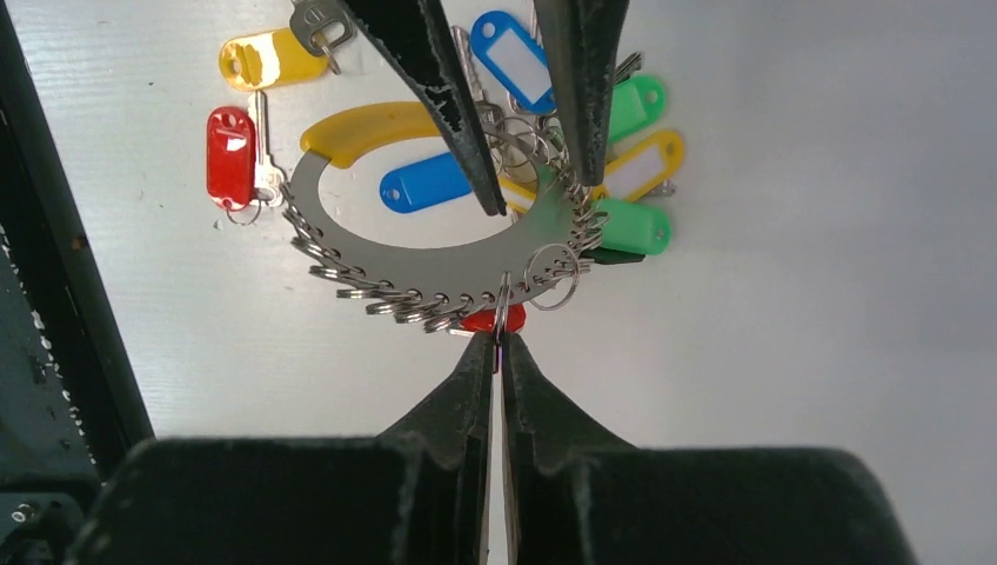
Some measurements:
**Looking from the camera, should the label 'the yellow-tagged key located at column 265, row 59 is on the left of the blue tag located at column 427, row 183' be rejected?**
No

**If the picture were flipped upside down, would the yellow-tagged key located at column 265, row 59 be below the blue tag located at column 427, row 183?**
Yes

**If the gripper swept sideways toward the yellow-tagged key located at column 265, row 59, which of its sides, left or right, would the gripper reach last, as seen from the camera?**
Left

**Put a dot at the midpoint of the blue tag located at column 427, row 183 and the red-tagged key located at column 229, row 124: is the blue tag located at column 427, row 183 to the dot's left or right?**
Right

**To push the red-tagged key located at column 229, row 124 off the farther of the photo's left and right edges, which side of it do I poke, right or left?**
Left

